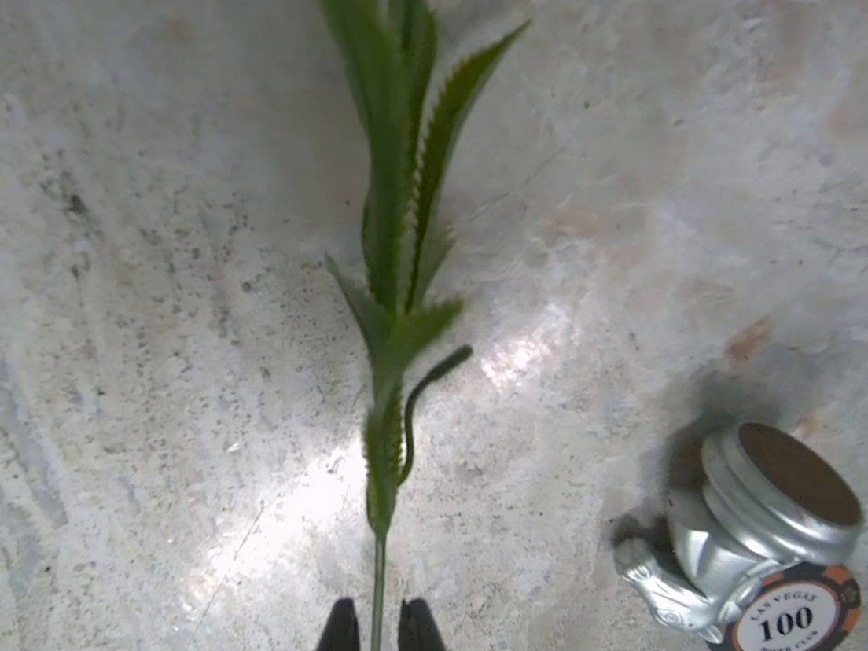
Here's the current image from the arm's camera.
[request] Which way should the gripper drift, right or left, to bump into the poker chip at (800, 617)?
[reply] right
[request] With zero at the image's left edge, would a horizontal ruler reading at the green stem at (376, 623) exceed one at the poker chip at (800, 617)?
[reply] no
